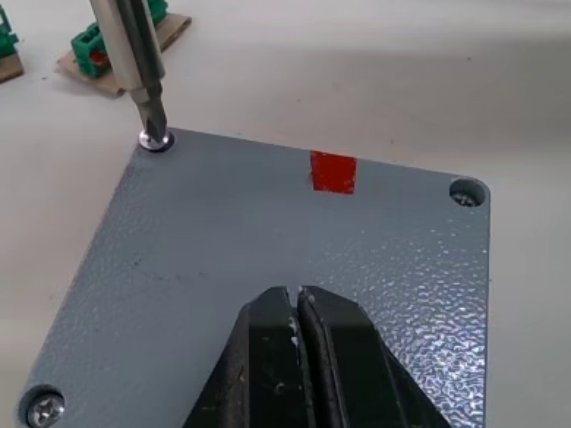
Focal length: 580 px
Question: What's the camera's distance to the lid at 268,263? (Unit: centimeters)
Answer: 10.9 cm.

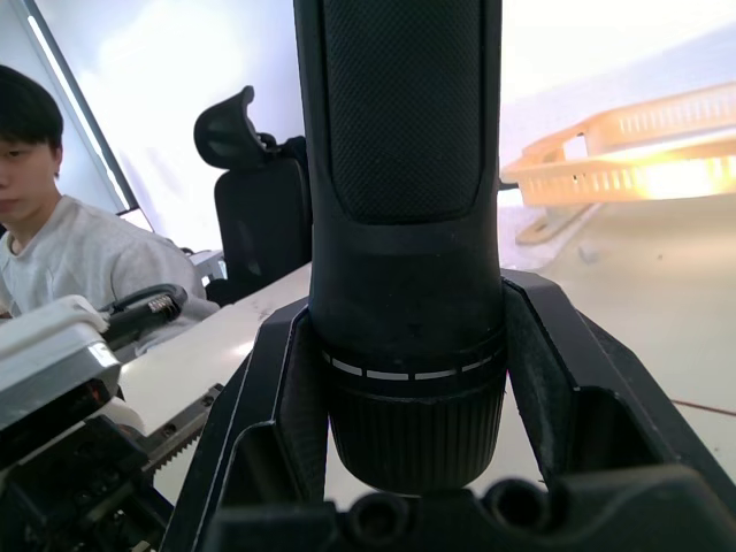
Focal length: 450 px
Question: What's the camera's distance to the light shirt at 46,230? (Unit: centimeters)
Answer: 89.1 cm.

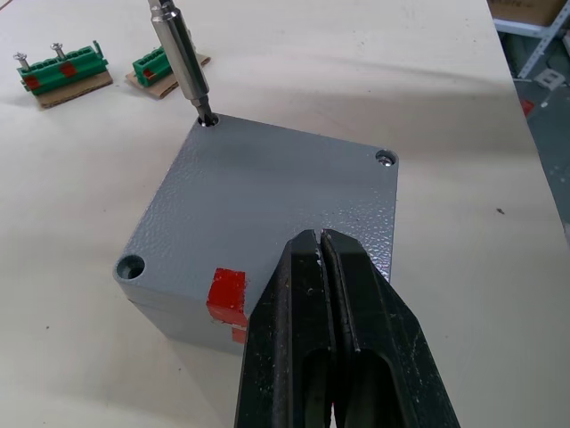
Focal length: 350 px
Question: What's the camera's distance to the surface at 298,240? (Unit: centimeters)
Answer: 9.3 cm.

